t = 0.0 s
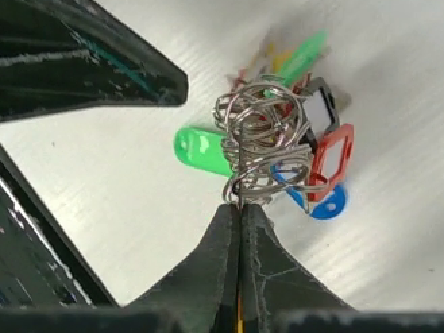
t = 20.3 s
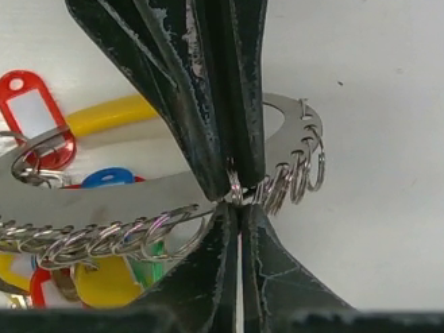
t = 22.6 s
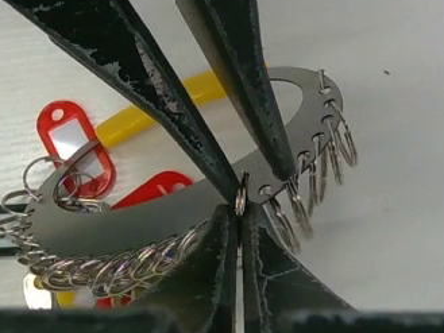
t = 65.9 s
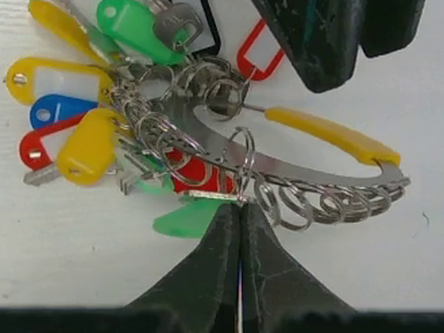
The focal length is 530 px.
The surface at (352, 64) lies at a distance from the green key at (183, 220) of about 173 millimetres.
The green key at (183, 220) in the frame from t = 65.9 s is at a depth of 274 millimetres.
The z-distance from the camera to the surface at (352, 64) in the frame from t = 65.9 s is 115 millimetres.
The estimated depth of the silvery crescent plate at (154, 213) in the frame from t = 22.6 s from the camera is 177 millimetres.
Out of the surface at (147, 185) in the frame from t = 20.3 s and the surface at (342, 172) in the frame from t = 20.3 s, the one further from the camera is the surface at (342, 172) in the frame from t = 20.3 s.
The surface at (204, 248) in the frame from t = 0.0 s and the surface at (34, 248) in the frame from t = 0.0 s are 272 millimetres apart.
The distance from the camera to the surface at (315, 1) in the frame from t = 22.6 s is 251 millimetres.
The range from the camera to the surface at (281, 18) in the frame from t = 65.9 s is 116 millimetres.
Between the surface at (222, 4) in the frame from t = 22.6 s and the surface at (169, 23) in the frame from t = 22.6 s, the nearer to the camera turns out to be the surface at (222, 4) in the frame from t = 22.6 s.
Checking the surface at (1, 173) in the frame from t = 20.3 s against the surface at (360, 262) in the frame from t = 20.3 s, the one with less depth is the surface at (1, 173) in the frame from t = 20.3 s.
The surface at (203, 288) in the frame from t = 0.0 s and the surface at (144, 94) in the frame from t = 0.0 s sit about 100 millimetres from each other.
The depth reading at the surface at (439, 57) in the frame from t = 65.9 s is 318 millimetres.
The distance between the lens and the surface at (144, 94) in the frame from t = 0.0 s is 174 millimetres.
